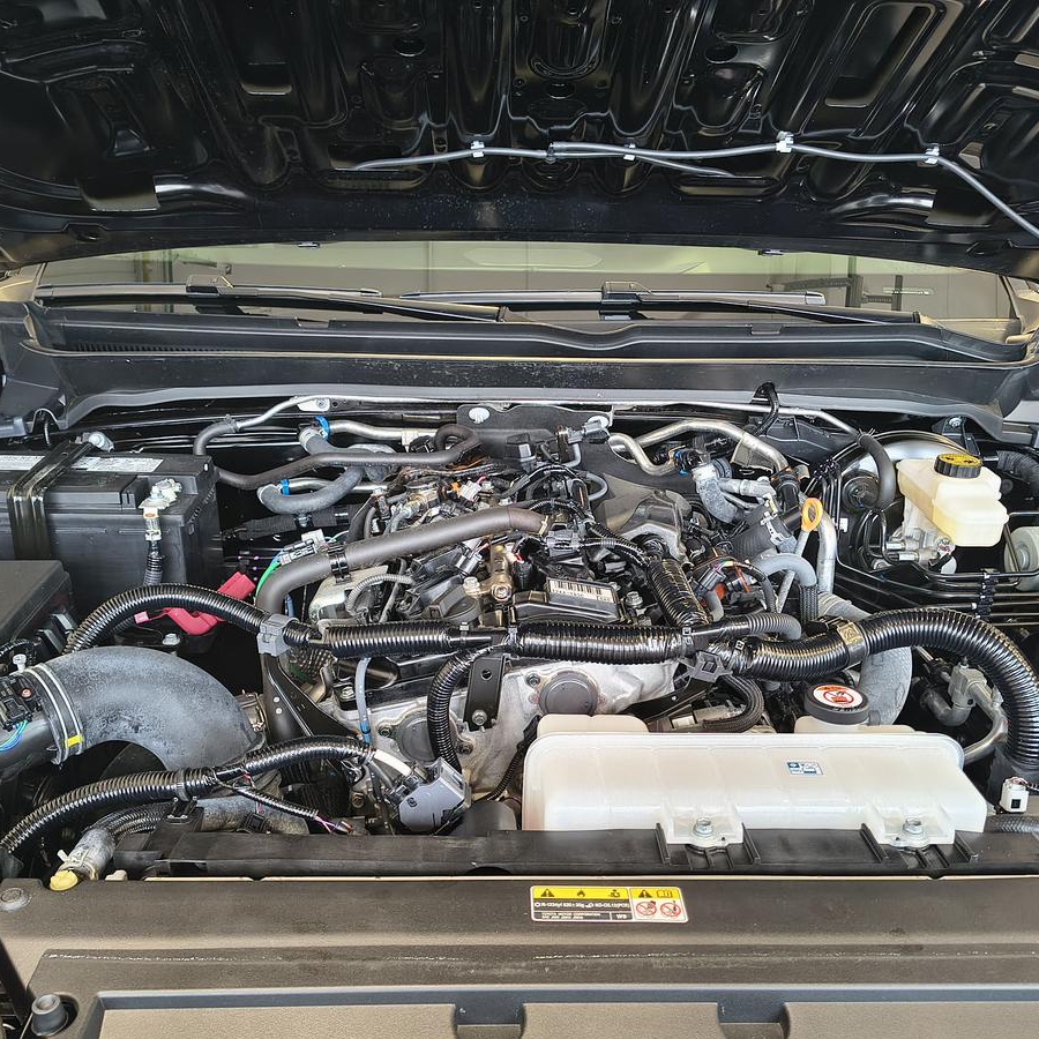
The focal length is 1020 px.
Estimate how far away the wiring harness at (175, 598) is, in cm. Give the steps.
Endpoints: (75, 629), (309, 626)
True size ≈ 22.7 cm
Size in the image = √((309 − 75)² + (629 − 626)²) = 234 px
Depth = focal length × true size ÷ size in the image = 1020 × 22.7 ÷ 234 = 98.9 cm
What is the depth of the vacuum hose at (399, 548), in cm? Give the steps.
Endpoints: (254, 604), (542, 515)
True size ≈ 31.2 cm
Size in the image = √((542 − 254)² + (604 − 515)²) = 301 px
Depth = focal length × true size ÷ size in the image = 1020 × 31.2 ÷ 301 = 105.7 cm
